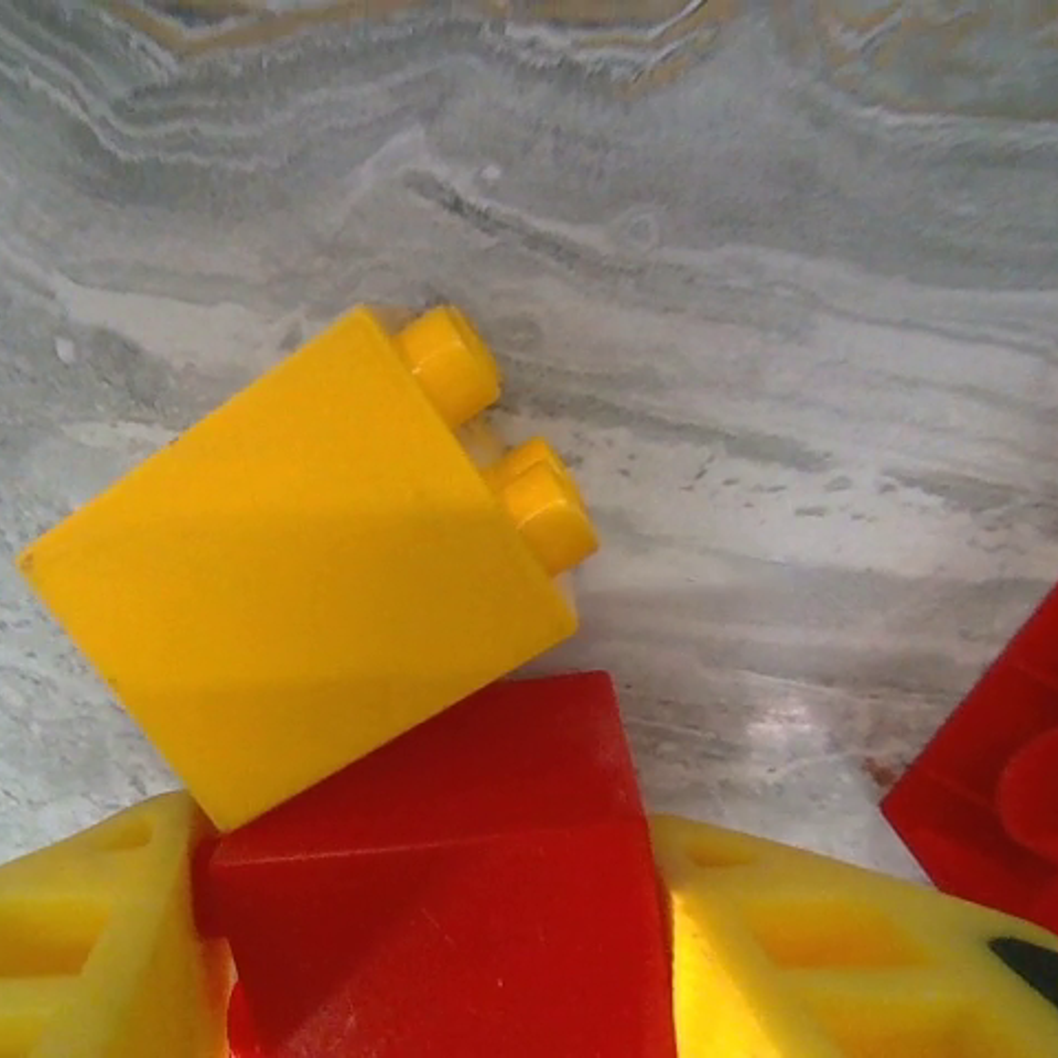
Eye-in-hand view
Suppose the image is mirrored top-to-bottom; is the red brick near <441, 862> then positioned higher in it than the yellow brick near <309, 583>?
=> Yes.
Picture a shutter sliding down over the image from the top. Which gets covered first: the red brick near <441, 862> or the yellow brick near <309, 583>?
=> The yellow brick.
